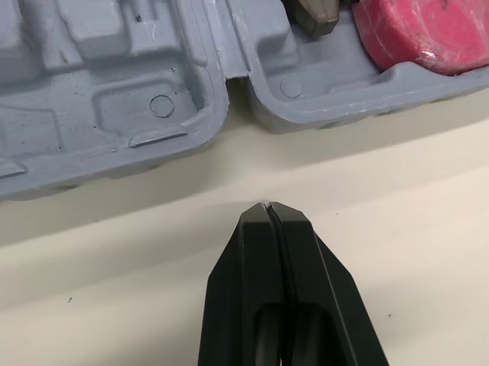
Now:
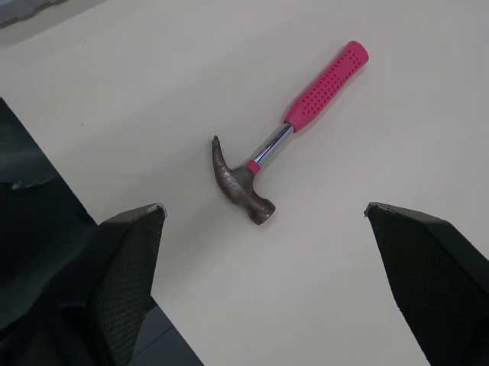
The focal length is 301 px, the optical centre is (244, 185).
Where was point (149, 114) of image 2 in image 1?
out of view
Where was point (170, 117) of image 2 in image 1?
out of view
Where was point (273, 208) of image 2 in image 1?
out of view
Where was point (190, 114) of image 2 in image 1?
out of view
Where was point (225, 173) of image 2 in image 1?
out of view
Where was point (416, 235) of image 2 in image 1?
on the gripper
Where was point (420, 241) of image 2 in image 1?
on the gripper
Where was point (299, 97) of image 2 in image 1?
out of view
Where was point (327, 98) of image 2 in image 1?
out of view
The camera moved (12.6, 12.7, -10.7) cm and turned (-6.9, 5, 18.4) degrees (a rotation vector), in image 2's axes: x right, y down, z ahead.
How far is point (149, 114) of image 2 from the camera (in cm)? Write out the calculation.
In image 1: out of view, so can't triangulate
Estimated depth ≈ 21.3 cm
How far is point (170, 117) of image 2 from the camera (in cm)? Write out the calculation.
In image 1: out of view, so can't triangulate
Estimated depth ≈ 21.7 cm
